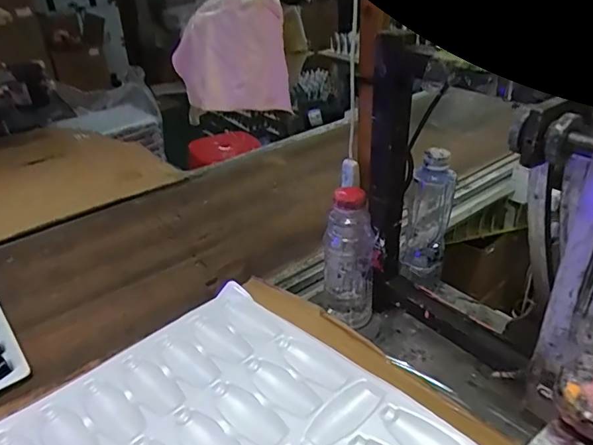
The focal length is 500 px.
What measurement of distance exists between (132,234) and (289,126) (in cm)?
84.0

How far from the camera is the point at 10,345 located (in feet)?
2.380

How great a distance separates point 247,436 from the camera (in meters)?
0.522

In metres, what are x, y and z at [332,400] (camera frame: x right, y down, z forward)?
(0.041, 0.199, 0.552)

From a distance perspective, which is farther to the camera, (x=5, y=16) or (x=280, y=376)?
(x=5, y=16)

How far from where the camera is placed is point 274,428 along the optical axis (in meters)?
0.524

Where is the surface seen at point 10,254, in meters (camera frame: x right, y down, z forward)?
(-0.545, 0.061, 0.944)

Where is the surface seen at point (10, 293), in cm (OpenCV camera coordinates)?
(-48.5, 12.0, 83.8)

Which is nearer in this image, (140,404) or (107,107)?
(140,404)

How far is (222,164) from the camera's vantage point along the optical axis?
1226 millimetres

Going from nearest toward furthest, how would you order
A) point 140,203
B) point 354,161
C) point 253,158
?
1. point 354,161
2. point 140,203
3. point 253,158

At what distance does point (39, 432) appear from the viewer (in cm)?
53.8

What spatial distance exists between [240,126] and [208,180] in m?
1.540

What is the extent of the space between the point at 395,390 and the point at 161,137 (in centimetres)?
192.9

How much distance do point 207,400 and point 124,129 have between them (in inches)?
72.84

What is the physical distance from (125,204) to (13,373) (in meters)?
0.500

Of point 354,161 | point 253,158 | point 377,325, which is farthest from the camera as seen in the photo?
point 253,158

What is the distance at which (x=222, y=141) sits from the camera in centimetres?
204.4

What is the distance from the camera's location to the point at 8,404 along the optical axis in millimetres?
658

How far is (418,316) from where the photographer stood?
647 millimetres

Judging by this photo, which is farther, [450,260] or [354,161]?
[450,260]

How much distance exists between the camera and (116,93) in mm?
2292

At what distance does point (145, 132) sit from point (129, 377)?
5.906 feet
